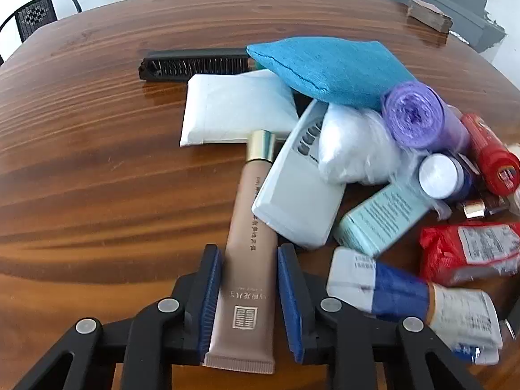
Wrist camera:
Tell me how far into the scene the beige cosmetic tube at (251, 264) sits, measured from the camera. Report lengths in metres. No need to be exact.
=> 0.11m.
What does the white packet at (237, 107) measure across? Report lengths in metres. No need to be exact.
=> 0.06m.
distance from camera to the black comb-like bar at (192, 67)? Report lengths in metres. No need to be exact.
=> 0.20m.
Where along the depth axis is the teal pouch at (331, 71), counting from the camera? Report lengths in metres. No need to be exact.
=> 0.14m.
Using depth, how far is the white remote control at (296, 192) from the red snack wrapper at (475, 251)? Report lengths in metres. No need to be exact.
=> 0.09m.
